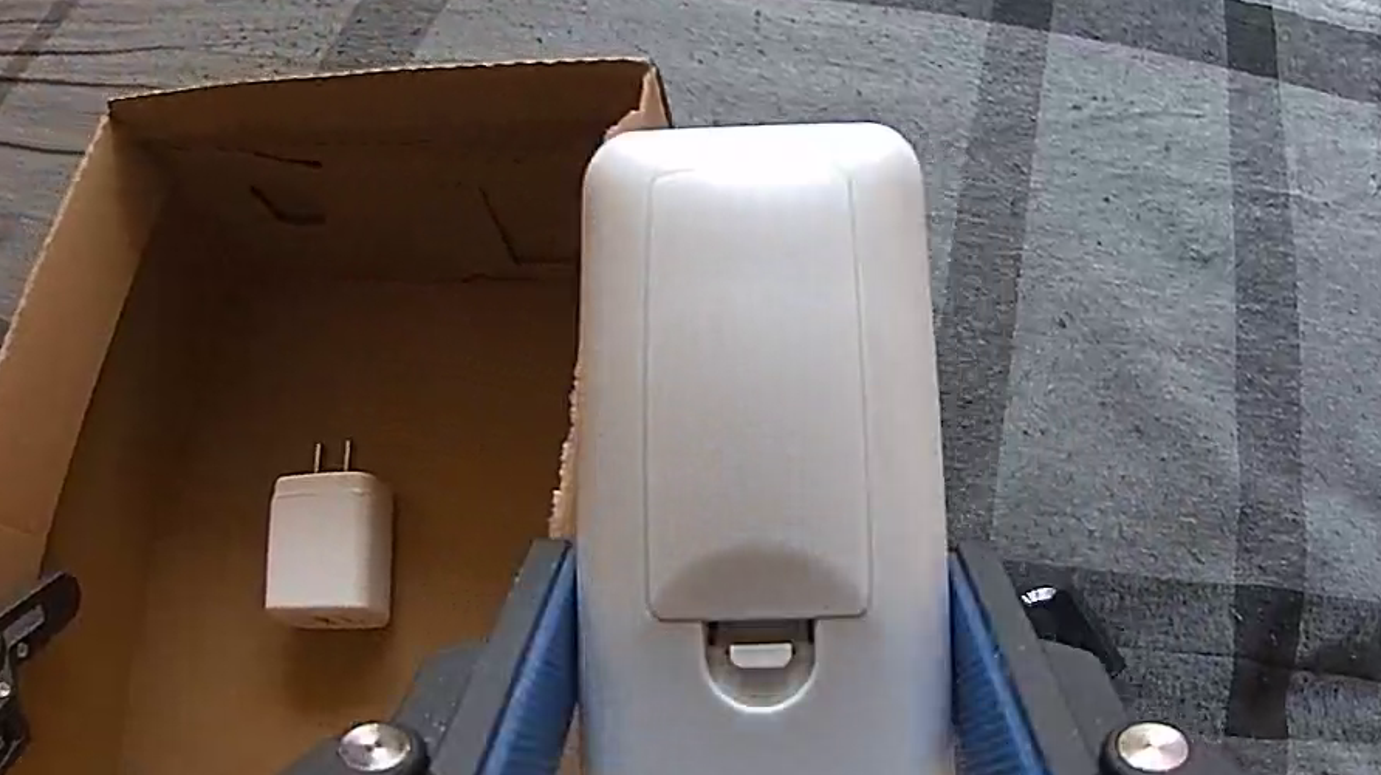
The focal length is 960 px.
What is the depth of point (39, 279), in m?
0.253
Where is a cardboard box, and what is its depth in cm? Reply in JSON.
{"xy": [280, 269], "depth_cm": 36.9}
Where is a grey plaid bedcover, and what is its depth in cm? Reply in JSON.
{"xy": [1312, 367], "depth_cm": 32.7}
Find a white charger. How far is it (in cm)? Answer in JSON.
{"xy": [332, 520], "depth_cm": 29.6}
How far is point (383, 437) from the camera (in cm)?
33.8
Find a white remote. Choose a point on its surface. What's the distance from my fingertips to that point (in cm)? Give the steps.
Where the fingertips would meet: pixel (774, 582), depth ≈ 12.9 cm
White remote: pixel (762, 486), depth ≈ 10.5 cm
Ahead = object depth - fingertip depth = 10.5 - 12.9 = -2.4 cm
Right of the fingertips ≈ -0.2 cm
Down from the fingertips ≈ -1.8 cm
Total distance = √(ahead² + right² + down²) = √((-2.4)² + (-0.2)² + (-1.8)²) = 3.0 cm
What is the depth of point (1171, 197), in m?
0.370
